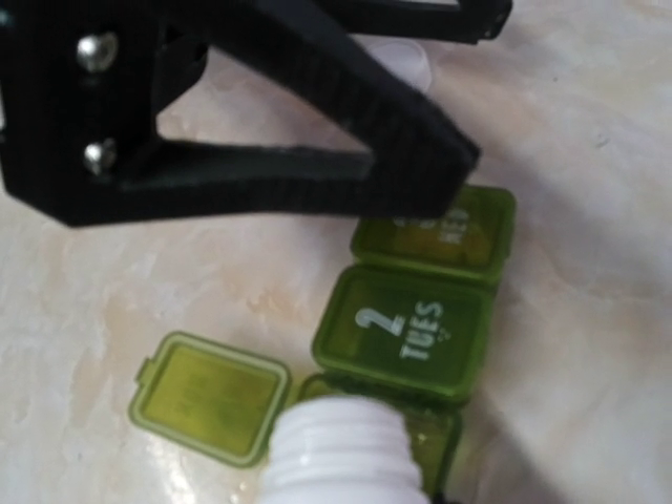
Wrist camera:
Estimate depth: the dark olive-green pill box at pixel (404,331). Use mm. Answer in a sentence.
The image puts the dark olive-green pill box at pixel (404,331) at a depth of 123 millimetres.
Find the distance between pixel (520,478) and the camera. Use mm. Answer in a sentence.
The estimated depth of pixel (520,478) from the camera is 119 millimetres.
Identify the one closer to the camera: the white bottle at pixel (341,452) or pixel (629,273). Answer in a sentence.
Looking at the white bottle at pixel (341,452) and pixel (629,273), the camera sits closer to the white bottle at pixel (341,452).
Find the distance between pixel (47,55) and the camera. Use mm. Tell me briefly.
The scene depth at pixel (47,55) is 73 millimetres.
